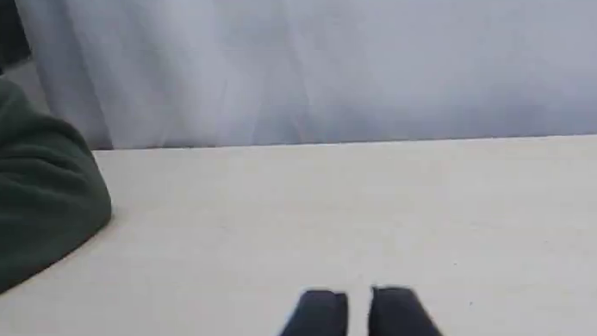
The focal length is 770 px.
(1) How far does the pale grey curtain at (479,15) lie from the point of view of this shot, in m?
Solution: 0.715 metres
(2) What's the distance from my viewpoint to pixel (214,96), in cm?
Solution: 90.1 centimetres
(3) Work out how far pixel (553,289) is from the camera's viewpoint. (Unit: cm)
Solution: 48.4 centimetres
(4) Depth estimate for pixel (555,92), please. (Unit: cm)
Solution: 71.5 centimetres
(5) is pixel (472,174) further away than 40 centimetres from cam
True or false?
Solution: true
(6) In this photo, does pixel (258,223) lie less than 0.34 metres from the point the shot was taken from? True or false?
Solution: false
